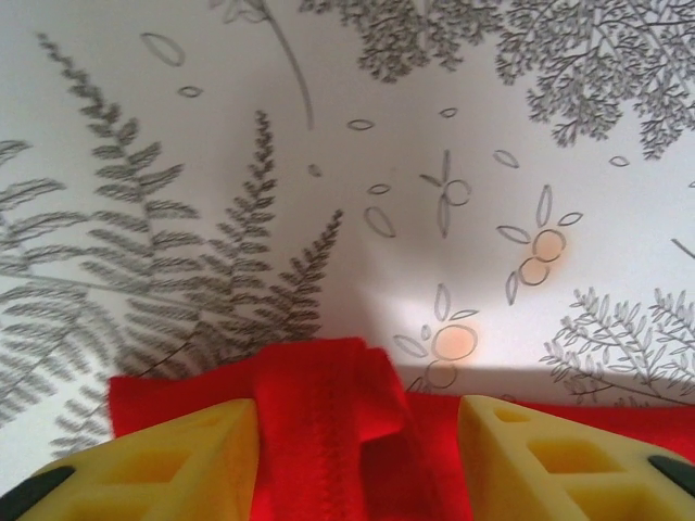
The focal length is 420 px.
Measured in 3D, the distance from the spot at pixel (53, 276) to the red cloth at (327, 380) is 6.6 centimeters.
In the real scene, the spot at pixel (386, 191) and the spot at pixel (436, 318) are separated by 3.8 centimeters, point to point.
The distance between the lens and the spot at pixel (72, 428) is 10.5 centimeters.
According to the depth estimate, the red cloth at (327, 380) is 9.6 centimeters from the camera.
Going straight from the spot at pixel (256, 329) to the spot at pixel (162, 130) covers 5.1 centimeters.
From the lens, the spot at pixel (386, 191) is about 10.3 centimeters away.
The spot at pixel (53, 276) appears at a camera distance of 9.4 centimeters.
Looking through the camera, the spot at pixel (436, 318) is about 11.5 centimeters away.
